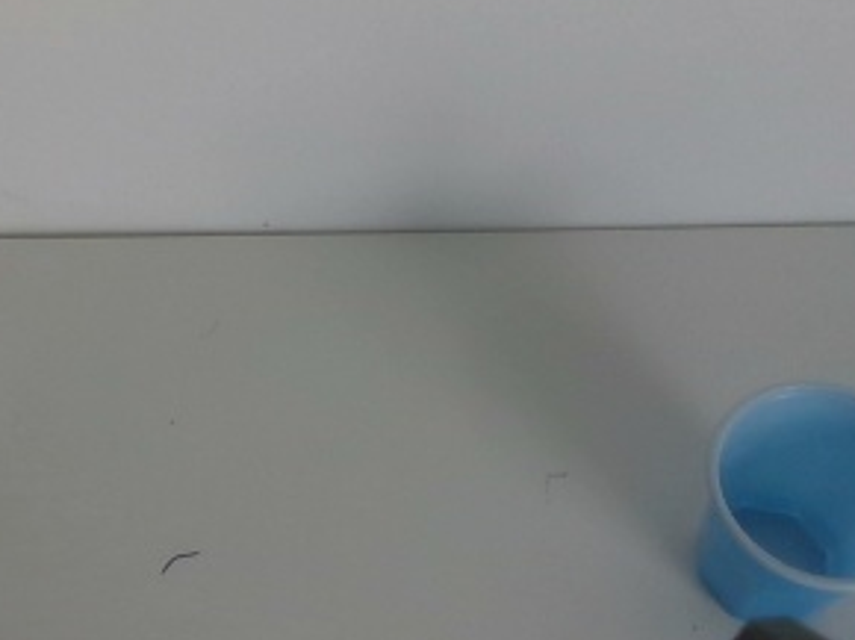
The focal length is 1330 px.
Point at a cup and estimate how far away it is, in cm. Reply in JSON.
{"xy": [826, 488], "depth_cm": 47.5}
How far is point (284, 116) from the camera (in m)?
0.506
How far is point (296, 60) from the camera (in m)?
0.477
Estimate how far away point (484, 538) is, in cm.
50.4
